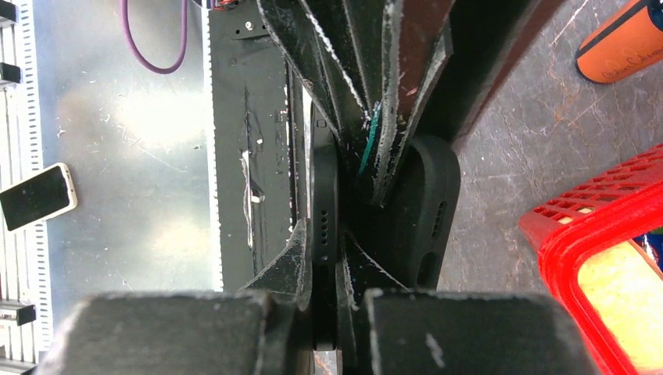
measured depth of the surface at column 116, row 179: 53.9cm
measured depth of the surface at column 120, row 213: 53.9cm
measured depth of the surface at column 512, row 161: 38.1cm
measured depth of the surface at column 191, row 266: 50.5cm
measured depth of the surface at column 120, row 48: 52.8cm
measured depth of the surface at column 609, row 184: 27.3cm
